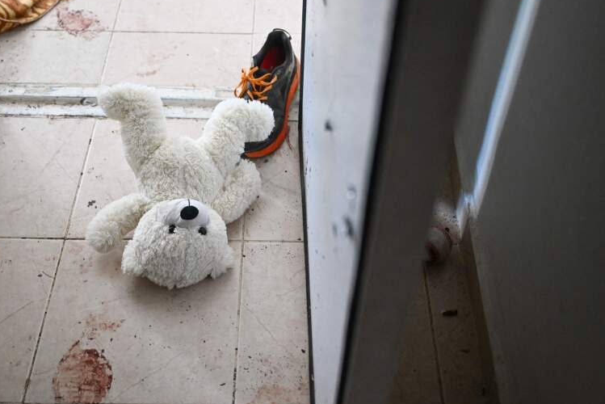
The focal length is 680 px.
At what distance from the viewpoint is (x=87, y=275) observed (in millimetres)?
1440

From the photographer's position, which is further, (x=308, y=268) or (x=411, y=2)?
(x=308, y=268)

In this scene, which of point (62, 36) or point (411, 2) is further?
point (62, 36)

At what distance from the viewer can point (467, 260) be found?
144 centimetres

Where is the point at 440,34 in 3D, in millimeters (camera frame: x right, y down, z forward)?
(83, -100, 408)

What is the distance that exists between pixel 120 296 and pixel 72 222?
24 centimetres

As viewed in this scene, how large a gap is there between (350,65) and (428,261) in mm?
897

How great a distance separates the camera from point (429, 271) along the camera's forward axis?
1.45 meters

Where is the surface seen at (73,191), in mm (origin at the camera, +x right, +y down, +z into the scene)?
(-538, -24, 1581)

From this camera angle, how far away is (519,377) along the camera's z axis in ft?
3.82

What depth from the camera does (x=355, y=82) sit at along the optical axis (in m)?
0.58

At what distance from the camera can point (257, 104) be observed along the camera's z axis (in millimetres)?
1538

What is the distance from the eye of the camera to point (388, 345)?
0.61 meters

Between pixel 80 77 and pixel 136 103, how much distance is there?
0.52m

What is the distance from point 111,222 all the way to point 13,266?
244 millimetres

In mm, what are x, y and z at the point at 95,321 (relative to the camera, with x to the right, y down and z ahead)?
(-420, 244, 1366)

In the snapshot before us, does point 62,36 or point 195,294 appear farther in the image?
point 62,36

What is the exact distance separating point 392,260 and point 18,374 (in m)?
1.02

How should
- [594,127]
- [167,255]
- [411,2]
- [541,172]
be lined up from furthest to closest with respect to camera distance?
[167,255] > [541,172] > [594,127] > [411,2]

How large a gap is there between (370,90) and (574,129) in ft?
1.92

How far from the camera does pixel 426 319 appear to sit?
1.38 m

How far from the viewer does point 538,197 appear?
1.09m

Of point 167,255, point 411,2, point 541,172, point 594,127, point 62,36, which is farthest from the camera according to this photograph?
point 62,36
